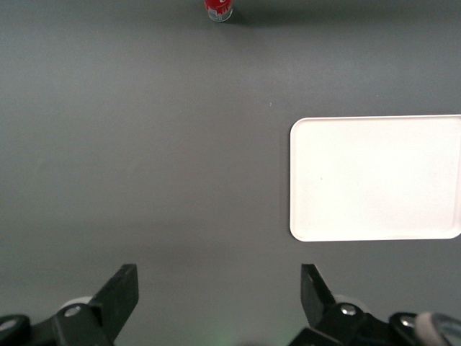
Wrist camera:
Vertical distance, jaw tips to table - 0.44 m
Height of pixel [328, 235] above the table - 0.00 m
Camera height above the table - 0.58 m
